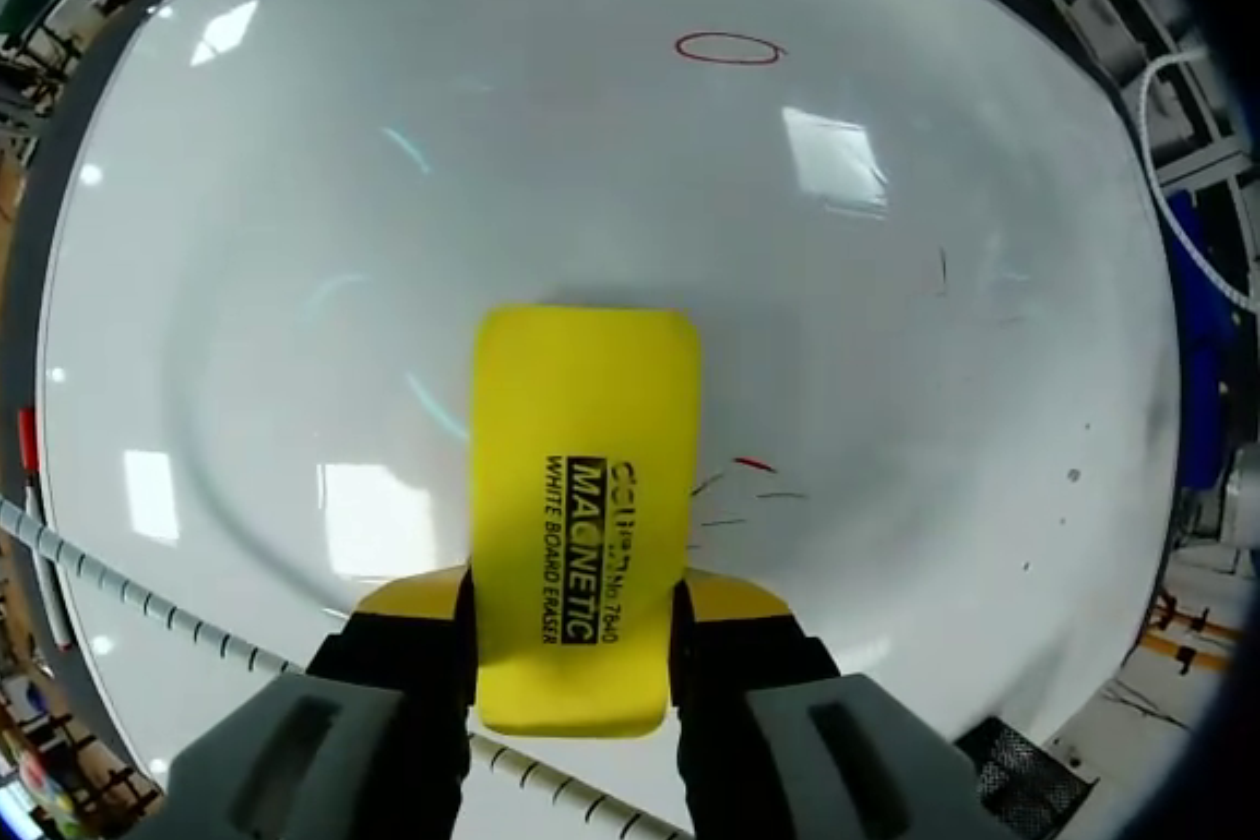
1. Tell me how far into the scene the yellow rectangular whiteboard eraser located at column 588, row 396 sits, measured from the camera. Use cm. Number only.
8.8
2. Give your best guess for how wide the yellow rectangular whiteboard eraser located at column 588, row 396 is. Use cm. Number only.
4.3
